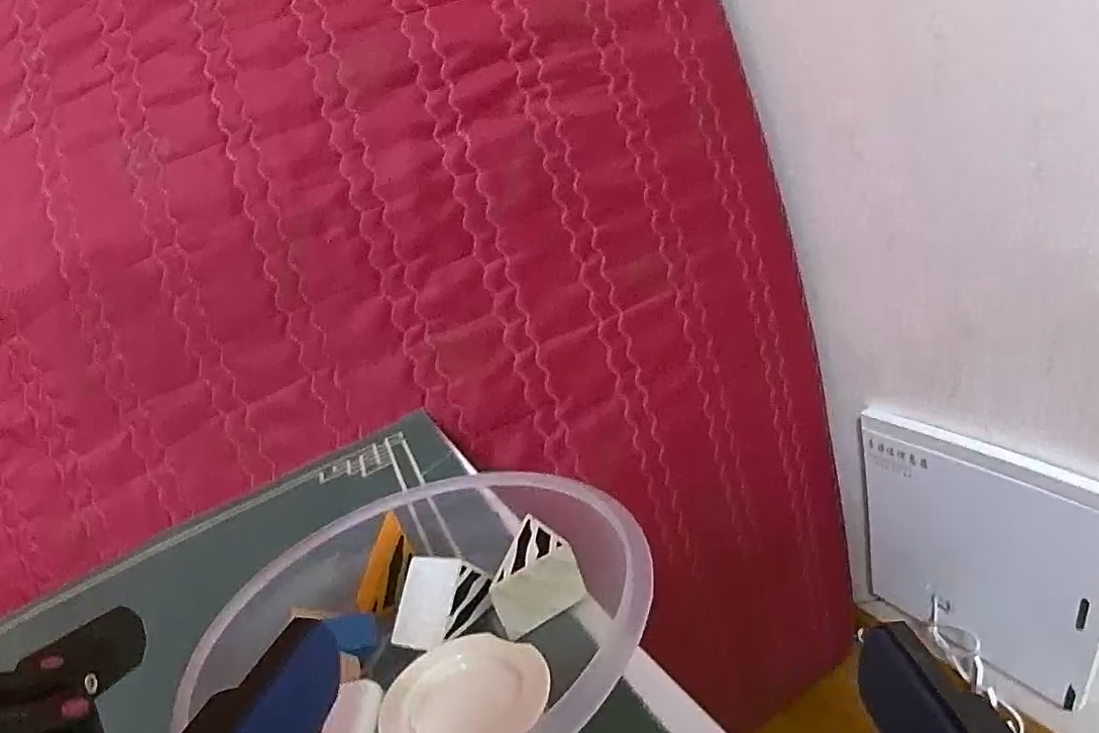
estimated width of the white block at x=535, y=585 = 4 centimeters.
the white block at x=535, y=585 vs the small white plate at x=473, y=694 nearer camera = The small white plate.
